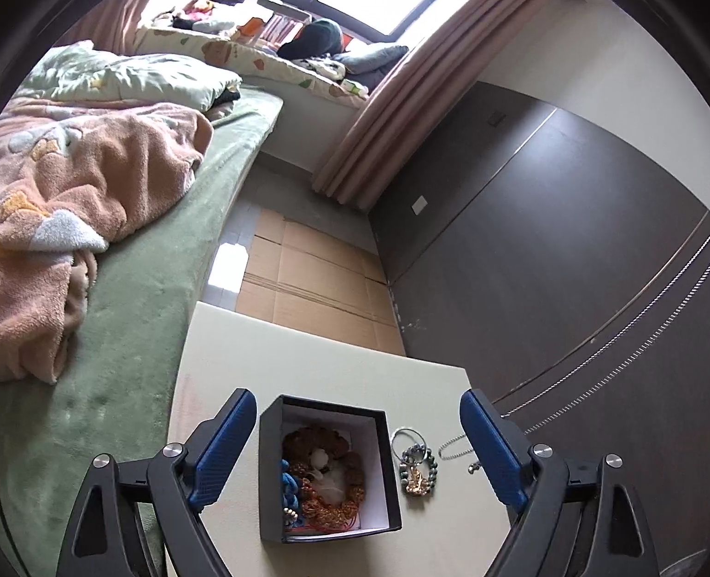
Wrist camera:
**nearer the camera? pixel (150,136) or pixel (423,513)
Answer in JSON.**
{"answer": "pixel (423,513)"}

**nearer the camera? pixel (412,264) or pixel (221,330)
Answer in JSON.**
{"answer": "pixel (221,330)"}

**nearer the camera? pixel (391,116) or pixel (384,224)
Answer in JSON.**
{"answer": "pixel (391,116)"}

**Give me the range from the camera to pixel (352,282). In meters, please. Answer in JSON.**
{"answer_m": 1.28}

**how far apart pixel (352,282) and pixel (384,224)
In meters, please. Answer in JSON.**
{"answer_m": 0.55}

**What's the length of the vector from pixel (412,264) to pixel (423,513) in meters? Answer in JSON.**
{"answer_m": 1.14}

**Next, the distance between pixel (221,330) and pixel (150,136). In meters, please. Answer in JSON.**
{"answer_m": 0.30}

